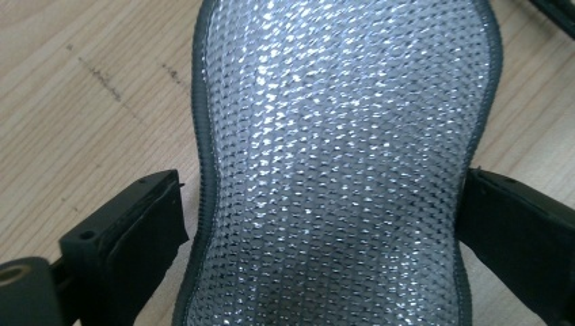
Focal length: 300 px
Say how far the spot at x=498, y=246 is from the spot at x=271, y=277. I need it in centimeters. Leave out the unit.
5.9
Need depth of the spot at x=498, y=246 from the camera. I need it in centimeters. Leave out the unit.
7.4
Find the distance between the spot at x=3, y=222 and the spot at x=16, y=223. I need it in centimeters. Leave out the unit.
0.5
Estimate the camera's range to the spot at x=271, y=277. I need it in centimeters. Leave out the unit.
8.0
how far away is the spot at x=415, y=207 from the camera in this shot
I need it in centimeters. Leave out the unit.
8.0
